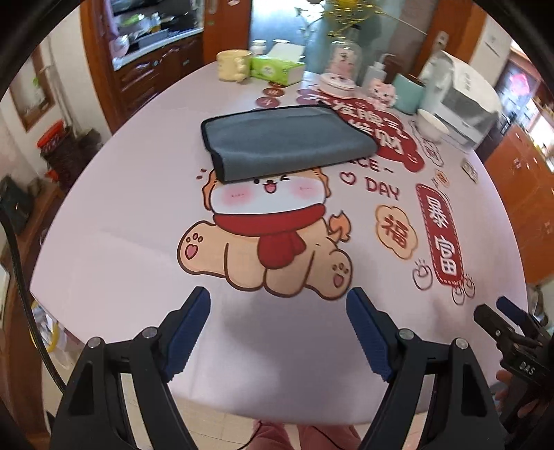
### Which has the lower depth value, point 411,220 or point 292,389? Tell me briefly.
Point 292,389 is closest.

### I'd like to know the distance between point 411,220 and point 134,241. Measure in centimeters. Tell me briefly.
41.4 cm

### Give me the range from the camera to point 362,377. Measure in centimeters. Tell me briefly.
Roughly 18.6 cm from the viewpoint.

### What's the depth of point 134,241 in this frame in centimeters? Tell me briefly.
The depth is 23.1 cm.

